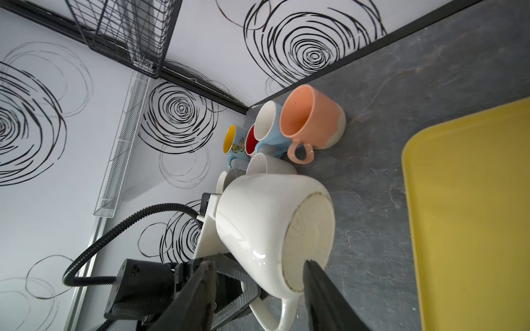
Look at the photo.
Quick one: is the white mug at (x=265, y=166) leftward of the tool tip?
no
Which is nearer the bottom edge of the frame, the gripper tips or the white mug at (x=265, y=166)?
the gripper tips
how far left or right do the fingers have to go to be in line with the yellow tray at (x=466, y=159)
22.2 cm right
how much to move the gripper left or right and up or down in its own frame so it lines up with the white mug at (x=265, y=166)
1.8 cm right, 8.5 cm down
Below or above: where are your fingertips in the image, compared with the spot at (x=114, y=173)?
below
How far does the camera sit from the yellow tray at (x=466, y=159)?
19.5 cm
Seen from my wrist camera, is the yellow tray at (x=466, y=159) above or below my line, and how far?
0.4 cm up
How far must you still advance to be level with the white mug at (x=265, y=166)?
27.2 cm
